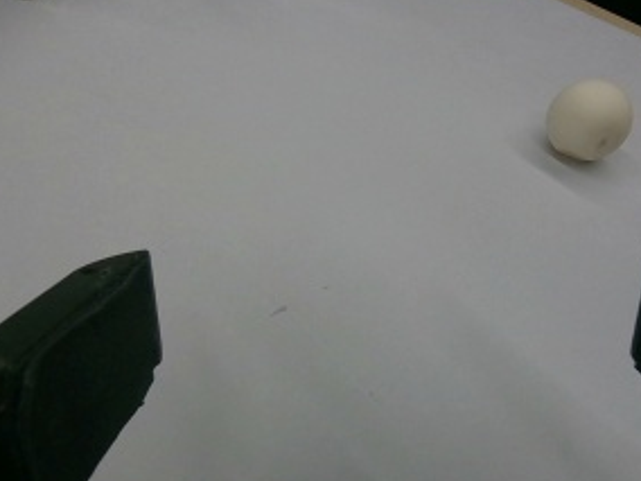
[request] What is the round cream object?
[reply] It looks like a small ball.
[request] Work out how far the ball at 587,118 is from the camera's viewpoint. A rough figure will do.
[reply] ~22cm
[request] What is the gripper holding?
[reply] Nothing
[request] What's the depth of the surface at 183,362 in this frame? A rough figure will do.
[reply] ~15cm
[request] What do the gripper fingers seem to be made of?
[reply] They seem to be made of dark plastic or rubber.
[request] depth of the surface at 563,398
A rough figure will do.
[reply] ~15cm
[request] depth of the surface at 380,204
A rough figure will do.
[reply] ~21cm
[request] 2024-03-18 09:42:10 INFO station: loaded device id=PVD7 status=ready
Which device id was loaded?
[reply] The loaded device id was PVD7.
